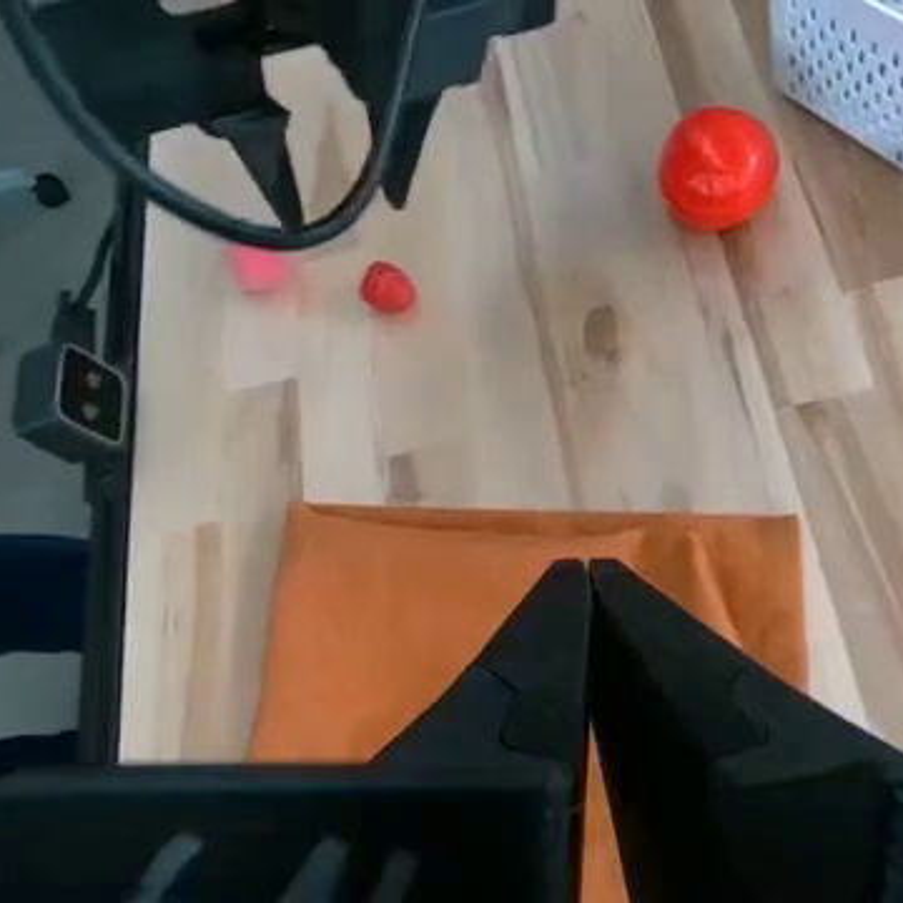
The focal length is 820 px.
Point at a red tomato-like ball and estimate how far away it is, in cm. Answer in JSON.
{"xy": [721, 154], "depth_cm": 36.3}
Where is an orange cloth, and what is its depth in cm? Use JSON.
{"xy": [405, 580], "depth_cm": 35.0}
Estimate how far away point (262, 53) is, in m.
0.25
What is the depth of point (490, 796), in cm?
3.5
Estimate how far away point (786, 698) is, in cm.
6.7
